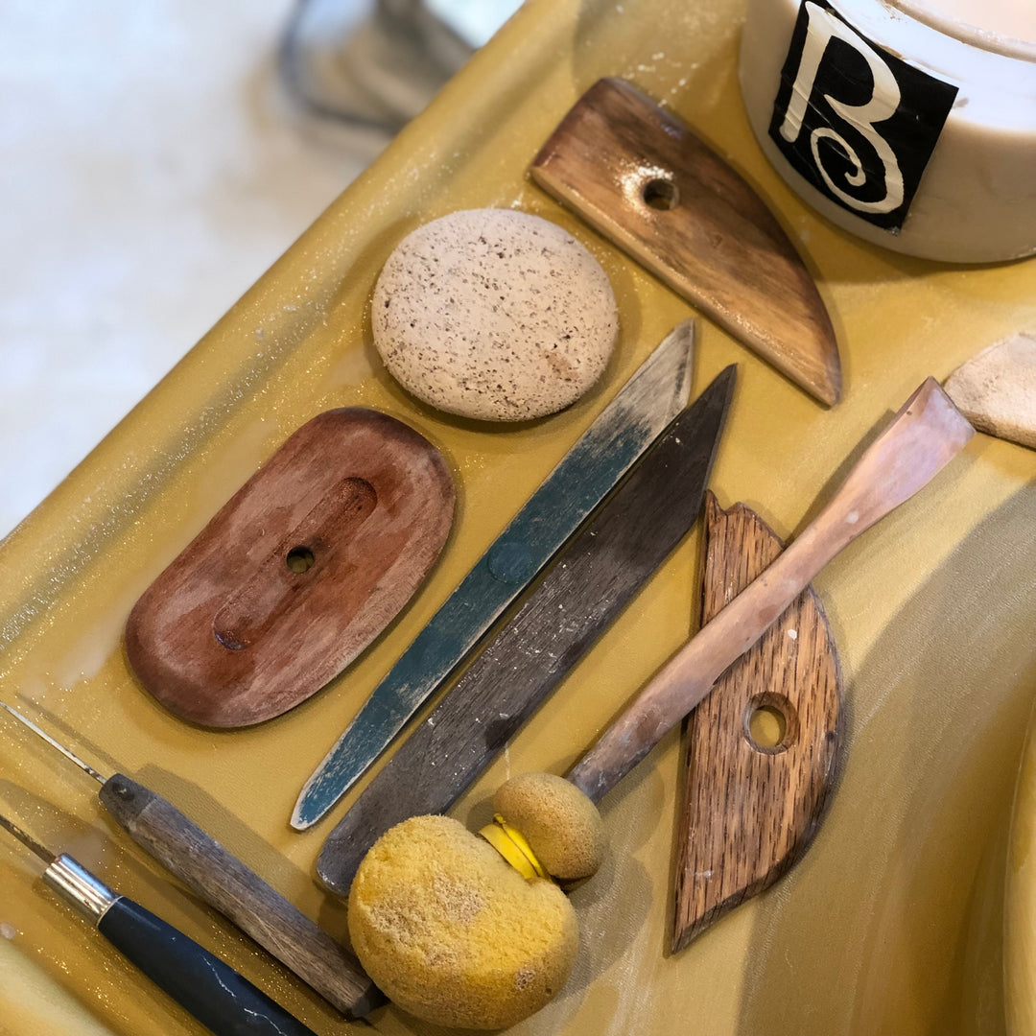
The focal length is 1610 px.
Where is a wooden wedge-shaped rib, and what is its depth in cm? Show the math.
Position in the image: (741, 764)
Endpoints: (683, 947), (776, 536)
Size in the image = sqrt((776 - 683)^2 + (947 - 536)^2) = 421 px
Real size ≈ 12.5 cm
Depth = focal length * real size / size in the image = 1610 * 12.5 / 421 = 47.8 cm
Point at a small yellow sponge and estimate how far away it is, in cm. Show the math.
Position in the image: (457, 927)
Endpoints: (360, 866), (556, 991)
Size in the image = sqrt((556 - 360)^2 + (991 - 866)^2) = 232 px
Real size ≈ 6.2 cm
Depth = focal length * real size / size in the image = 1610 * 6.2 / 232 = 43.0 cm
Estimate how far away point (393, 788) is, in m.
0.470
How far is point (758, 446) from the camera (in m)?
0.516
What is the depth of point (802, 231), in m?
0.539
